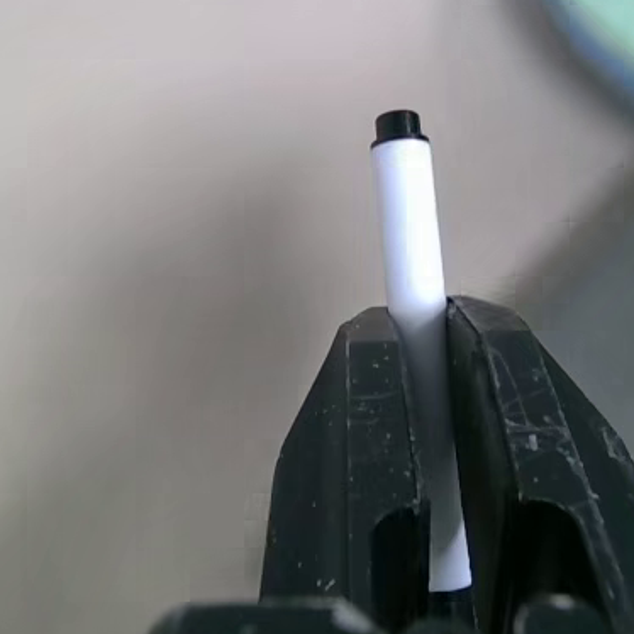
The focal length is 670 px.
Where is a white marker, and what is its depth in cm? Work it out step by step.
Pixel: (404, 180)
Opposite edges: (397, 110), (446, 591)
Apparent span = sqrt((446 - 397)^2 + (591 - 110)^2) = 483 px
Actual span ≈ 6.6 cm
Distance from the camera = focal length * actual span / apparent span = 670 * 6.6 / 483 = 9.2 cm
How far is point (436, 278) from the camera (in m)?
0.096
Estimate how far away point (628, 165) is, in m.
0.222
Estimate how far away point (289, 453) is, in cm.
6.7
